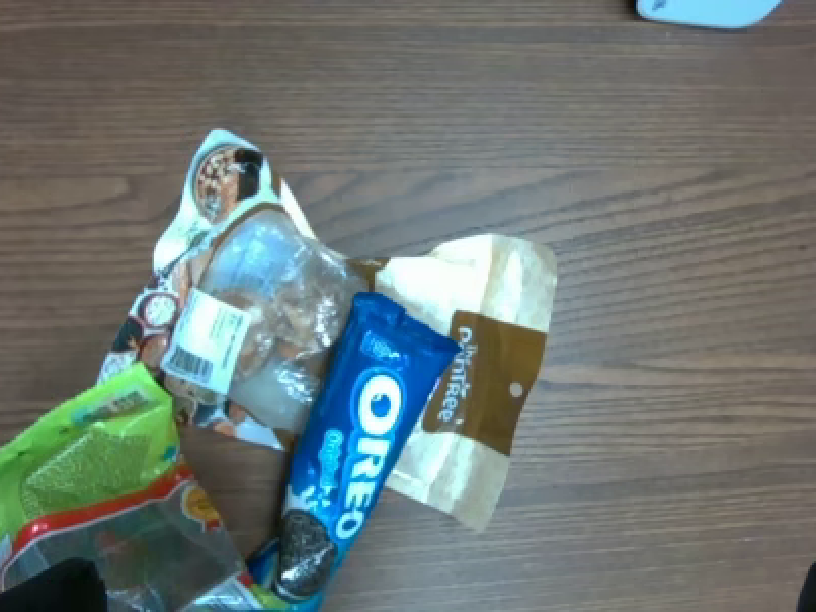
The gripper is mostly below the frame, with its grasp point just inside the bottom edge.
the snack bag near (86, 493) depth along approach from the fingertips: 181 mm
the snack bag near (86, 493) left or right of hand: left
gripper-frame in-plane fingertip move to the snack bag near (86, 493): 169 mm to the left and 118 mm down
